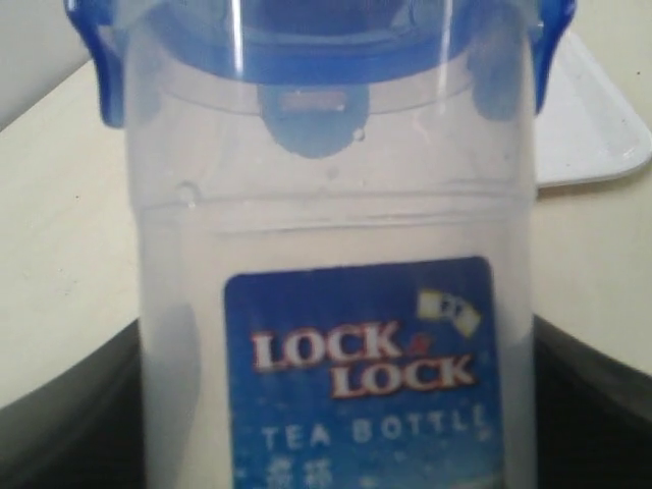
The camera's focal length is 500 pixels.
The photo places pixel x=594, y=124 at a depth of 279 mm.
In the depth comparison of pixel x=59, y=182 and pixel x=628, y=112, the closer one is pixel x=628, y=112.
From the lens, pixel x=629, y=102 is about 290 mm away.
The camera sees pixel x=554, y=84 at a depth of 318 mm.
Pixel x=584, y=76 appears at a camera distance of 314 mm.
